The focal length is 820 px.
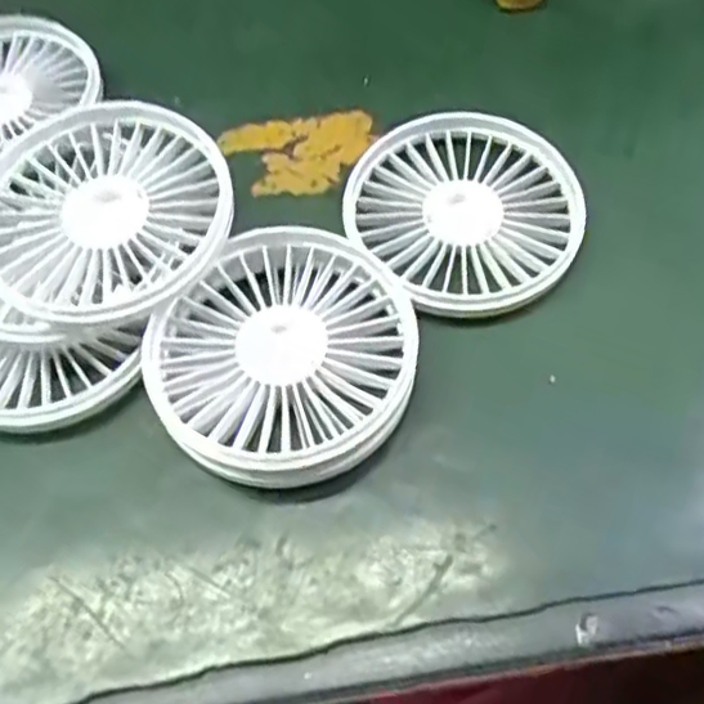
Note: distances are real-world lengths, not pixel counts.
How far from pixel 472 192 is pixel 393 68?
8.1 cm

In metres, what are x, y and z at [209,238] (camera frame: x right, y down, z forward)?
(-0.049, -0.039, 0.280)

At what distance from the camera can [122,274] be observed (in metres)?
0.279

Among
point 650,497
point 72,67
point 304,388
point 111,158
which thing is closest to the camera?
point 304,388

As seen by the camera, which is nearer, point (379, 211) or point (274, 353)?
point (274, 353)

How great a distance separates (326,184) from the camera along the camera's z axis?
12.85 inches

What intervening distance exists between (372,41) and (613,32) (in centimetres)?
10.8

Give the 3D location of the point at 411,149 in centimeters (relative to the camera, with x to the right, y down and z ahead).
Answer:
(2.3, -8.0, 32.4)

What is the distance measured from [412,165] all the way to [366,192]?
2.2 cm

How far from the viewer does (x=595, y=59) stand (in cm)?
35.8

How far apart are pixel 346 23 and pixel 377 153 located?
0.080 m

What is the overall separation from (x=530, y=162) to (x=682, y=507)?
0.193 meters

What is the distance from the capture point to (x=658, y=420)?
39.5 centimetres

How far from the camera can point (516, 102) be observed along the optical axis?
1.157 ft

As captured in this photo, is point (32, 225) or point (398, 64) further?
point (398, 64)

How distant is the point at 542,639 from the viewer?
24.5 centimetres

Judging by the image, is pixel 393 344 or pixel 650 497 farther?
pixel 650 497

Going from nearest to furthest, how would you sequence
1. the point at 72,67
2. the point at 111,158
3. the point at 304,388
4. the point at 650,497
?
the point at 304,388 < the point at 111,158 < the point at 72,67 < the point at 650,497

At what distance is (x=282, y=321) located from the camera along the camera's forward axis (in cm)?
28.0

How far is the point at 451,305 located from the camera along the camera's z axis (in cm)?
28.7

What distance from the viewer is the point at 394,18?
0.361 m

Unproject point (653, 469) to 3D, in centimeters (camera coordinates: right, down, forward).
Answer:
(14.8, 5.8, 40.2)

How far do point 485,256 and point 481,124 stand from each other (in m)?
0.057
